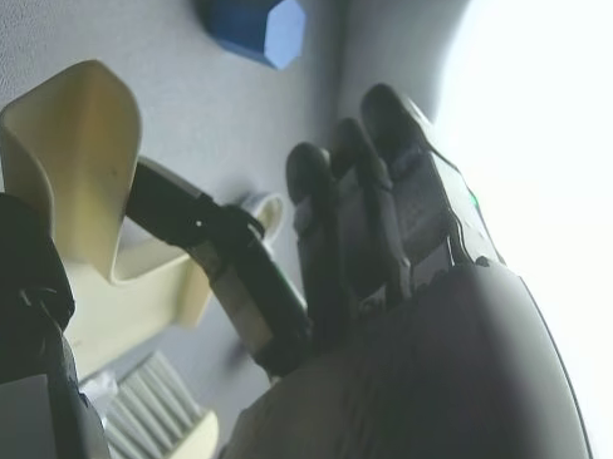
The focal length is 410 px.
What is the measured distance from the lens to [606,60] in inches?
8.49

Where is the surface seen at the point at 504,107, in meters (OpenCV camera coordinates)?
(0.124, -0.077, 0.265)

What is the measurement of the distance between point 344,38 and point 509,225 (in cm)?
18.5

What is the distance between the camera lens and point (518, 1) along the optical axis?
0.23m

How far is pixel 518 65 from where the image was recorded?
0.803 ft

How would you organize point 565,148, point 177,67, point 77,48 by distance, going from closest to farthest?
point 77,48
point 177,67
point 565,148

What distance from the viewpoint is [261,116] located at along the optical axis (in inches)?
10.62

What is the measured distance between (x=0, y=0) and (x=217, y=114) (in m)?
0.11

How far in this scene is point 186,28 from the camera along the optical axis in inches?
7.82

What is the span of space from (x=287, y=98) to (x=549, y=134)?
167 millimetres

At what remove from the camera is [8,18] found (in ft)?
0.46

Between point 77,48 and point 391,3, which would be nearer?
point 77,48

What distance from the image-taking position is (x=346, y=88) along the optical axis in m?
0.34

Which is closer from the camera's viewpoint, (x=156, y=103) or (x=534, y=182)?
(x=156, y=103)

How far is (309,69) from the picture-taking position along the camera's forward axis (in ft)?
0.96

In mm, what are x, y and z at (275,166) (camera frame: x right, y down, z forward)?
(-22, -45, 304)

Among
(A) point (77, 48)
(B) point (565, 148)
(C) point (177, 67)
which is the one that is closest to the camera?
(A) point (77, 48)

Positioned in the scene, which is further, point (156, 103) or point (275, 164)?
point (275, 164)

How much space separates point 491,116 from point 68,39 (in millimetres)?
235

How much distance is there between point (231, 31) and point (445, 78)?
14.6cm

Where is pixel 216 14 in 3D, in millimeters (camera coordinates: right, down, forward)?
(-41, -98, 205)

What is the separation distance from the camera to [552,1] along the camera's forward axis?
0.21 metres

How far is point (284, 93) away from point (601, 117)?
7.39 inches
